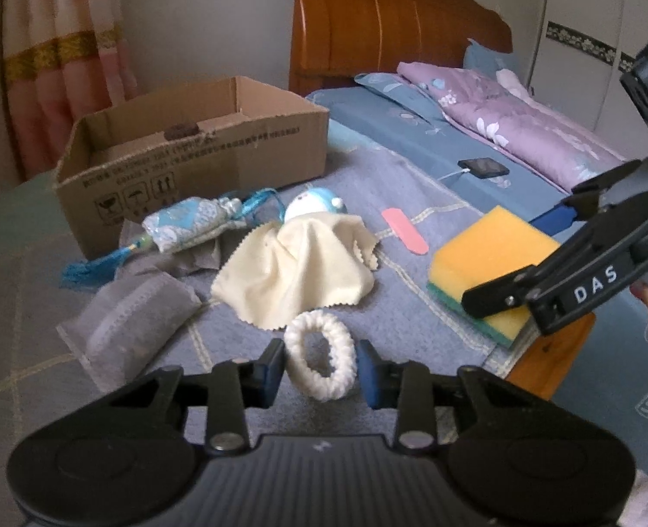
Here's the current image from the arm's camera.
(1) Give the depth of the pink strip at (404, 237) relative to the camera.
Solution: Depth: 27.0 cm.
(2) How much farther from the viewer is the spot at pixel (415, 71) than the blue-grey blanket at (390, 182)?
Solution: 60.9 cm farther.
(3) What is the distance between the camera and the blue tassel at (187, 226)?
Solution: It's about 20.6 cm away.
